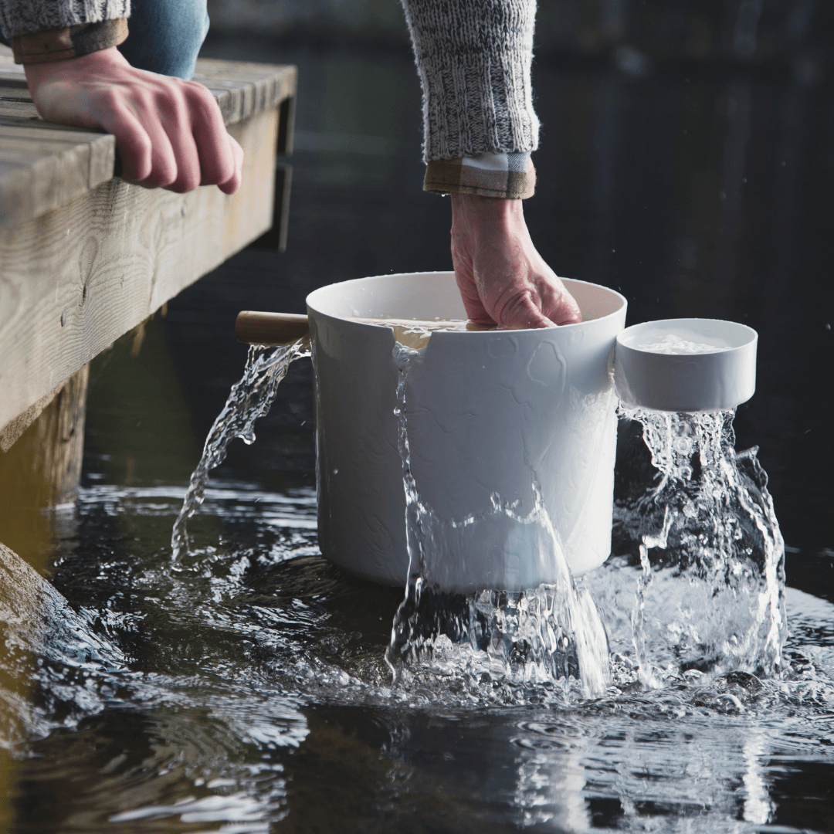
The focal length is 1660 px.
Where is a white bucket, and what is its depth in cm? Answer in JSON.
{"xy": [462, 429], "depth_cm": 114.3}
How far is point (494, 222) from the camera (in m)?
1.179
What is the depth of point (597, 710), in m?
1.124
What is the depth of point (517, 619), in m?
1.209
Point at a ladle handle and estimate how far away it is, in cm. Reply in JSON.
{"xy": [270, 327], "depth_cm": 127.2}
